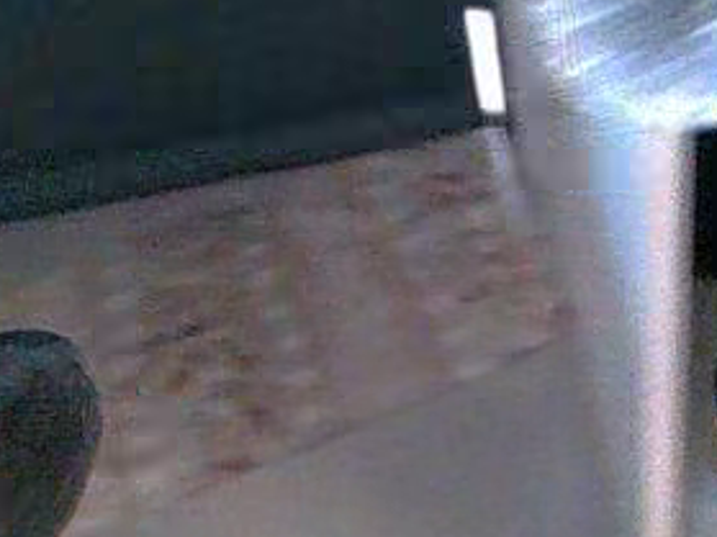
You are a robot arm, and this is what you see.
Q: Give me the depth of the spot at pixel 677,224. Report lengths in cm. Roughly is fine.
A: approx. 45 centimeters
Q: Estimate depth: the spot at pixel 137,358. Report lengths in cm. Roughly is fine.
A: approx. 112 centimeters
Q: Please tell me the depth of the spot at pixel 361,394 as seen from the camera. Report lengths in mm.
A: approx. 1019 millimeters
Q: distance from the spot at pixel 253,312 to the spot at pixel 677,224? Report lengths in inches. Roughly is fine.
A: approx. 29 inches
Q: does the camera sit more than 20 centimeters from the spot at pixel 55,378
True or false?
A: false
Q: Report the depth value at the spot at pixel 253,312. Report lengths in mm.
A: approx. 1126 millimeters
